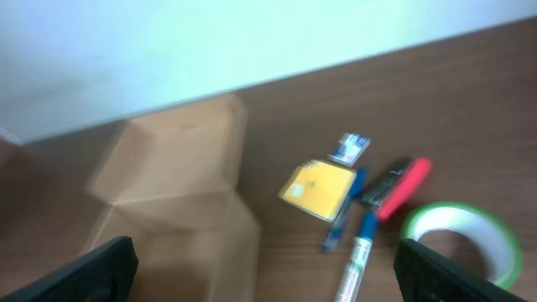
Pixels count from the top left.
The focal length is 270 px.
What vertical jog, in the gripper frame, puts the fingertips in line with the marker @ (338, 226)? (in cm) down 16.4
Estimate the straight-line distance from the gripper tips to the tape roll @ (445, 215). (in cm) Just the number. 27.2
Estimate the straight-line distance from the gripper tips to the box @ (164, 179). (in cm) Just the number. 31.3
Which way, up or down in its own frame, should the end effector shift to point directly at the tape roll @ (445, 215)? down
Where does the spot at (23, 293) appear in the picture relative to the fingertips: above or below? below
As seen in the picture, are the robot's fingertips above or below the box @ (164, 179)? below
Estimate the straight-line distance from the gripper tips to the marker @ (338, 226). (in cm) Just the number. 28.0
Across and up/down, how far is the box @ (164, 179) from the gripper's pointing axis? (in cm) left 14.2, down 12.2
